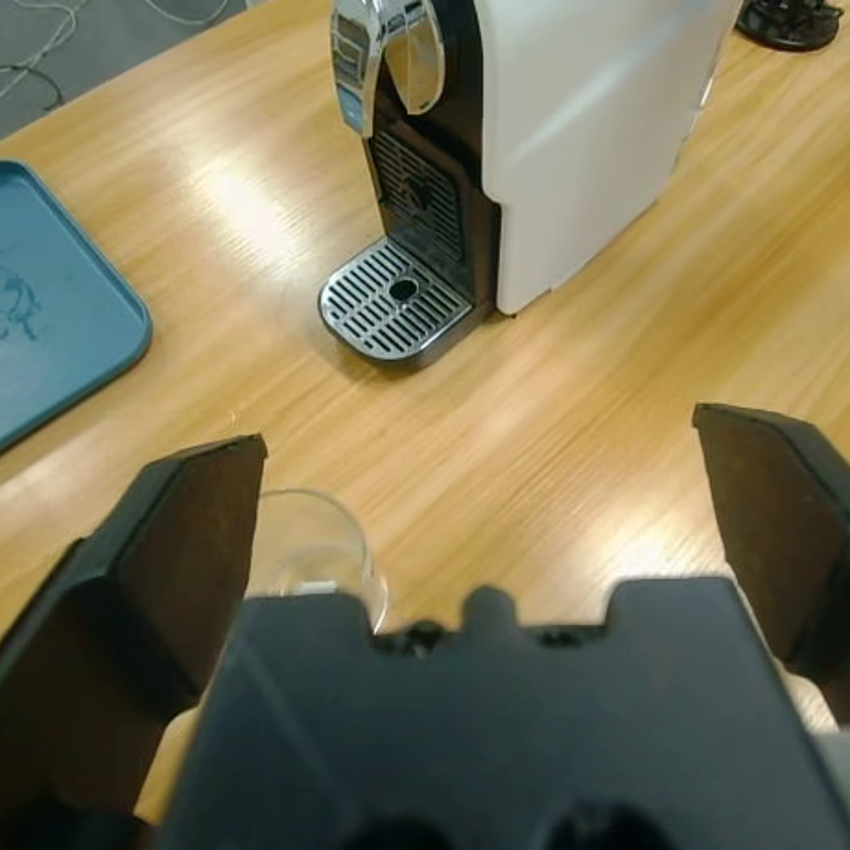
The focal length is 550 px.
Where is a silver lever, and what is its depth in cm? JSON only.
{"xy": [371, 28], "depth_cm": 20.9}
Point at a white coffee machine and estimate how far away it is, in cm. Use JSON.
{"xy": [522, 124], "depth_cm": 24.3}
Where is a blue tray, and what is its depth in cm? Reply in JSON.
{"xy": [6, 318], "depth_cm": 36.7}
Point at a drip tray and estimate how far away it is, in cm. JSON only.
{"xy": [386, 305], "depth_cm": 34.9}
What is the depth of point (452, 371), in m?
0.361
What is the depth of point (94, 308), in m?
0.371
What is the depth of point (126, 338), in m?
0.363
